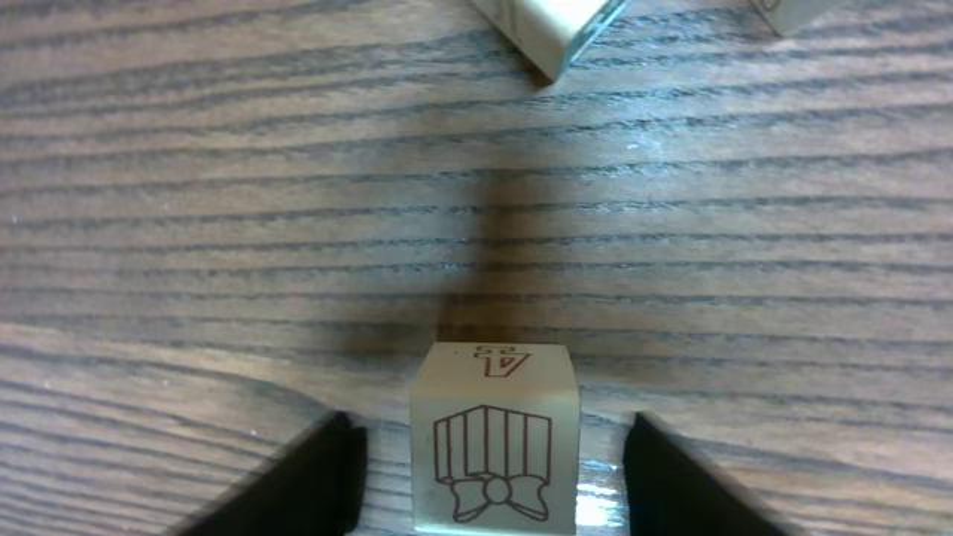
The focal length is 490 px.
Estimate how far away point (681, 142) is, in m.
0.10
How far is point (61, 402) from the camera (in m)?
0.13
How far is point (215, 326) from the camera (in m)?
0.12
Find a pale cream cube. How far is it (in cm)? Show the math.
Position in the image: (492, 462)
Edges: (411, 439), (578, 439)
Apparent size = 578 − 411 = 167 px
Real size ≈ 2.9 cm
Depth = focal length × real size / apparent size = 490 × 2.9 / 167 = 8.5 cm
